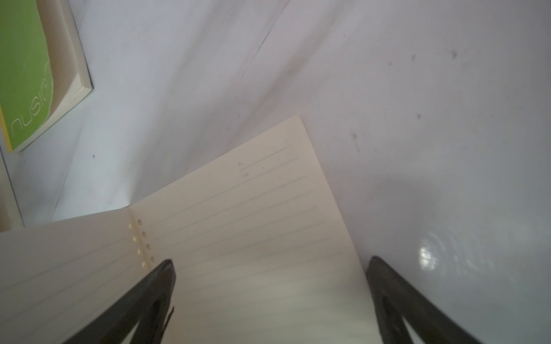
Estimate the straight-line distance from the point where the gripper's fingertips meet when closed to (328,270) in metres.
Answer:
0.031

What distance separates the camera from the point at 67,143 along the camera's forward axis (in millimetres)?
177

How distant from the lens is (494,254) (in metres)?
0.080

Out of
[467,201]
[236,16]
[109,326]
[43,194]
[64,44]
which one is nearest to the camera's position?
[109,326]

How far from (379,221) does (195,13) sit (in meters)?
0.155

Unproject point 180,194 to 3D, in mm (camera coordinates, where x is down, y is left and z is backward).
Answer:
(18, 61, -133)

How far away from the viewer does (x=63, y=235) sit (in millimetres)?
101

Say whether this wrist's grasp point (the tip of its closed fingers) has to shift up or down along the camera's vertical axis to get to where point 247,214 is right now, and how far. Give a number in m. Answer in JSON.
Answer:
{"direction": "up", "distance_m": 0.024}

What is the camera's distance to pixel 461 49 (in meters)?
0.080

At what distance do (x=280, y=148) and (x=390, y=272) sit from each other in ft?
0.240

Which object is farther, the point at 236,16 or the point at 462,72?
the point at 236,16

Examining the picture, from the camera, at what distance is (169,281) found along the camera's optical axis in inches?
3.66

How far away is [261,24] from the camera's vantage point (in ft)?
0.352

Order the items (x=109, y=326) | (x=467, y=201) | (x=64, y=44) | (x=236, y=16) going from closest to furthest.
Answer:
(x=109, y=326) < (x=467, y=201) < (x=236, y=16) < (x=64, y=44)

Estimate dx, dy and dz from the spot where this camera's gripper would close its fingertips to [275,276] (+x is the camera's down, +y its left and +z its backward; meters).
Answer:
(0.009, -0.002, -0.017)

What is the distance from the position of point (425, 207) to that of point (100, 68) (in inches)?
9.26

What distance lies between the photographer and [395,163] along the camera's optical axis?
8.9cm

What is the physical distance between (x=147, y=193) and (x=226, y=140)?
0.079 metres

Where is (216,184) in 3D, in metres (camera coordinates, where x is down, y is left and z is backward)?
(0.010, 0.034, -0.122)

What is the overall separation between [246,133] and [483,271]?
0.410 ft

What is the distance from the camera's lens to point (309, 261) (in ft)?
0.344

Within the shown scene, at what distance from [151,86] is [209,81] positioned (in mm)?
50

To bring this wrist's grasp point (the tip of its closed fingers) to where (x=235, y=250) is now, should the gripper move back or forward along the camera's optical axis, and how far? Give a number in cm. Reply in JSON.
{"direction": "forward", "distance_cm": 2.5}

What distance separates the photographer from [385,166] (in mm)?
90

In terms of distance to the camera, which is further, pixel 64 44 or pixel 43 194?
pixel 43 194

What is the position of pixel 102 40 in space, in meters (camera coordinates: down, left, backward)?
(-0.093, 0.132, -0.151)

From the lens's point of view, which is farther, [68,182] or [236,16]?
[68,182]
